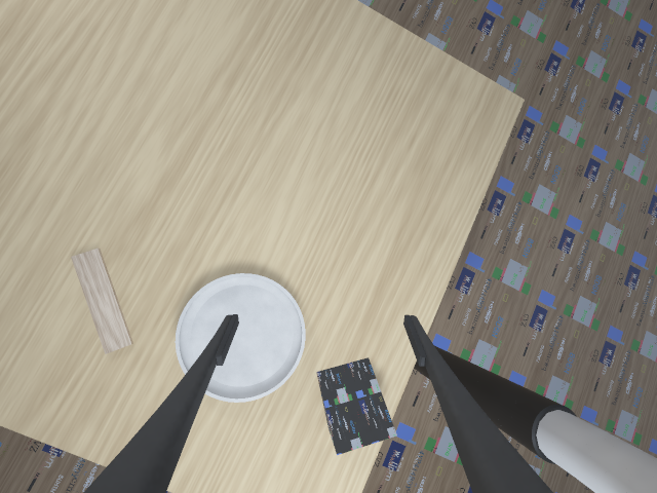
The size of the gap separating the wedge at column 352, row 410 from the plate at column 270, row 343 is 3.5 centimetres.
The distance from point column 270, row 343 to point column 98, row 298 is 24.0 centimetres.
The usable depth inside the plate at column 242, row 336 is 1.2 centimetres.
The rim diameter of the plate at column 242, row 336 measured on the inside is 16.7 centimetres.
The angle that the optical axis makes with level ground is 80°.
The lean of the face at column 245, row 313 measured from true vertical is 90°.
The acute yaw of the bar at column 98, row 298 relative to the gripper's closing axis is 69°.
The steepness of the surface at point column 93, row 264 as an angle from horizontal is 0°.
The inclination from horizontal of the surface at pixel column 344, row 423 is 39°.
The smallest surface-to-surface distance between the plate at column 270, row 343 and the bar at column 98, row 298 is 5.9 centimetres.
